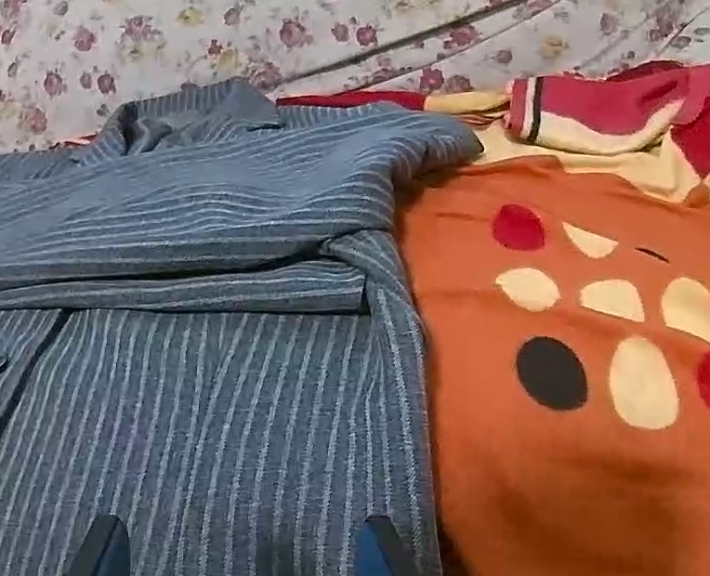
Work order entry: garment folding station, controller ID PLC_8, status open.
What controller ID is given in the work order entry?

PLC_8

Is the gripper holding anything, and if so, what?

The gripper's two fingers are apart and nothing is held between them.

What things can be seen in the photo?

Two garments, a printed fabric, gripper tips

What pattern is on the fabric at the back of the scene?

Small flowers on a pale background

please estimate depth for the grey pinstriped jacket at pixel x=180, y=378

0.217 metres, roughly.

